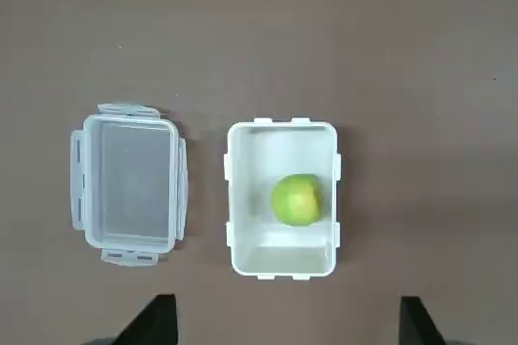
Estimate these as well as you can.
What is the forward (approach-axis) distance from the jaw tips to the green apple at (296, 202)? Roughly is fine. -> 0.40 m along the approach axis.
